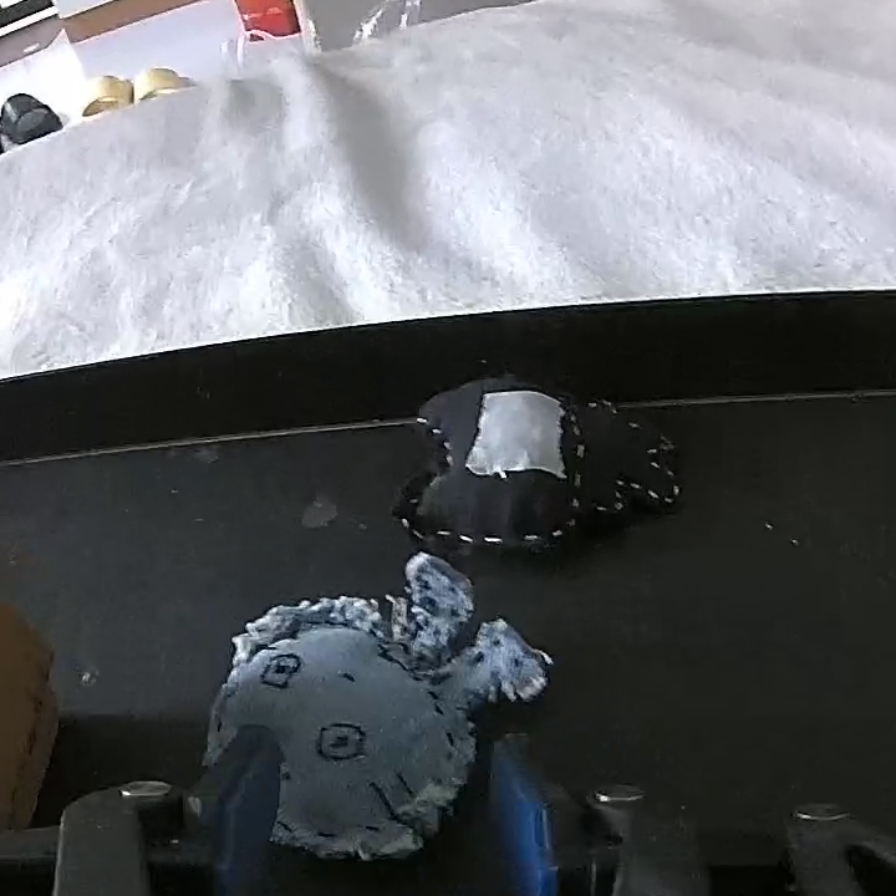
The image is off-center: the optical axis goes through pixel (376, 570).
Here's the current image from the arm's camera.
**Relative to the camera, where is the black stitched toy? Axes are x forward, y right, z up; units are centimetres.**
(21.0, 3.1, 1.2)

